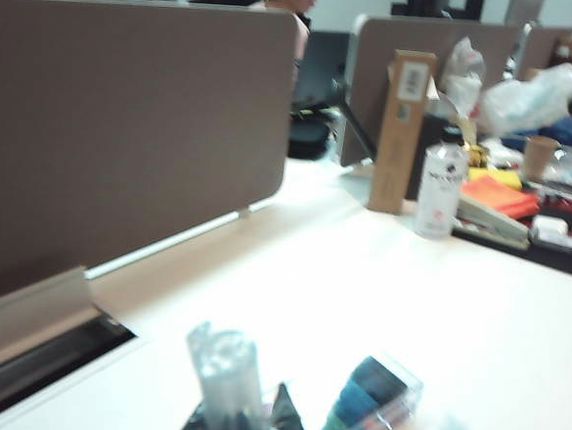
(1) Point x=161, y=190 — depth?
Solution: approx. 626 millimeters
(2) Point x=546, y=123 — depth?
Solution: approx. 1374 millimeters
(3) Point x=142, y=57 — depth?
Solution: approx. 533 millimeters
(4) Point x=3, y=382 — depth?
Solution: approx. 437 millimeters
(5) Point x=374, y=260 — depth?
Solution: approx. 698 millimeters
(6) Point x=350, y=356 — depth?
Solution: approx. 498 millimeters
